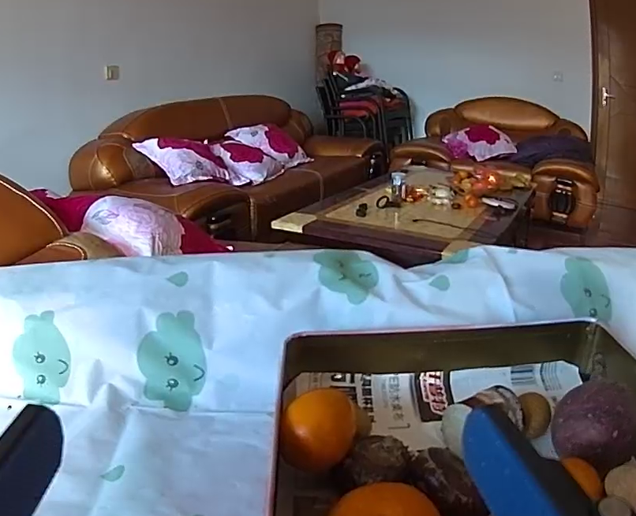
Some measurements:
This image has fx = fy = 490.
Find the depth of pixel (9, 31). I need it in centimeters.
Depth: 191.8 centimeters.

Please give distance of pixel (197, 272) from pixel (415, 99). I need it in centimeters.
Around 432.8 centimeters, point to point.

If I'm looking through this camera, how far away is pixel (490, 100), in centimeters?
Close to 373.5 centimeters.

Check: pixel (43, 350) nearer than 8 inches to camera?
no

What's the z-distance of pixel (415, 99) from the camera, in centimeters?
Around 425.4 centimeters.

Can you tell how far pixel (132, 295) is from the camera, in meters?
It's about 0.294 meters away.

